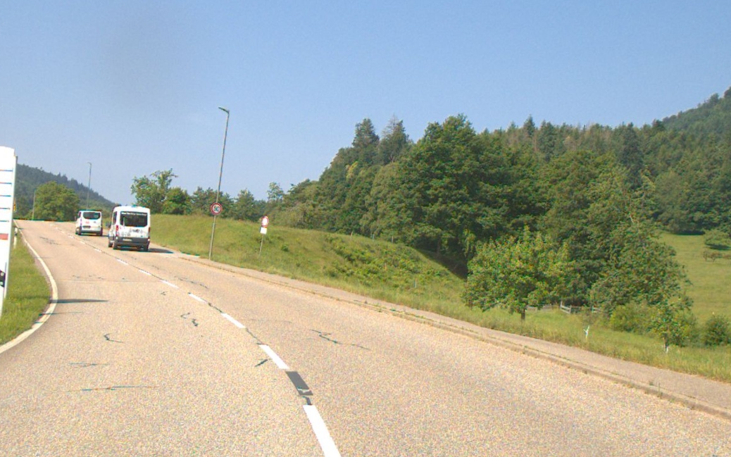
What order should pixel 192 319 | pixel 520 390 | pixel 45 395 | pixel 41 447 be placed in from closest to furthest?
pixel 41 447 → pixel 45 395 → pixel 520 390 → pixel 192 319

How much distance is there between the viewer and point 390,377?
12.6m

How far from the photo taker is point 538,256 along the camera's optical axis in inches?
1959

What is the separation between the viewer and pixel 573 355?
14923 millimetres

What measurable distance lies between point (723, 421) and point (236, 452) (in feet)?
15.7

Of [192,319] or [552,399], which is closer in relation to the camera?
[552,399]

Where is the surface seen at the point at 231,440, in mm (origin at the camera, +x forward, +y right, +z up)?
(8476, -1122, -1692)

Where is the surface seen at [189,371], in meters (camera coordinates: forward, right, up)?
(12.83, -2.23, -1.74)

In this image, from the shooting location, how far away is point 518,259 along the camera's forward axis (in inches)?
1932

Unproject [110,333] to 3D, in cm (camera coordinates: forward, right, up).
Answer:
(1745, -441, -174)

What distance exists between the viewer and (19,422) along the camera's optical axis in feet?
29.8

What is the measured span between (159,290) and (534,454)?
22.0m

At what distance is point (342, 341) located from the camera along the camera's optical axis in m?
17.0

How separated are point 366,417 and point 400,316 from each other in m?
12.9

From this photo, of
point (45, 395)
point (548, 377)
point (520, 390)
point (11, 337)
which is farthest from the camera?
point (11, 337)

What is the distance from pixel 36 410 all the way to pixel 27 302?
1318 centimetres

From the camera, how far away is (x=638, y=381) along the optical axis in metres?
12.2

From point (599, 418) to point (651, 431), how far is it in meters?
0.70

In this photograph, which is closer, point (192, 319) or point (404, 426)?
point (404, 426)

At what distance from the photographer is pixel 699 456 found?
26.7 ft

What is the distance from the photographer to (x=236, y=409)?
33.0 feet

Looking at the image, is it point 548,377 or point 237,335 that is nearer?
point 548,377

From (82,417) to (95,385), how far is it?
2.17 m
